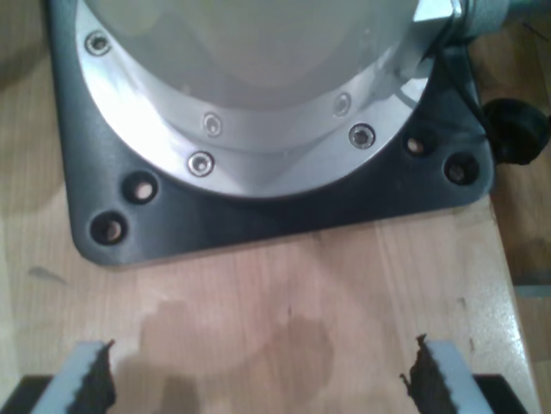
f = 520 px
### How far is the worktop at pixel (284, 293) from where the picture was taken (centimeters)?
Approximately 17.8 cm.

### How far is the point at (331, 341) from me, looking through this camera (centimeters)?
Maybe 17.6 cm.

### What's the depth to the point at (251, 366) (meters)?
Estimated at 0.175 m.

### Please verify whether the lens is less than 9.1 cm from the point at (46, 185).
No.

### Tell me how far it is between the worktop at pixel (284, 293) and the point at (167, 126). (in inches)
Straight line: 2.7 in.

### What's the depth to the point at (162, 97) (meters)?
Roughly 0.161 m.

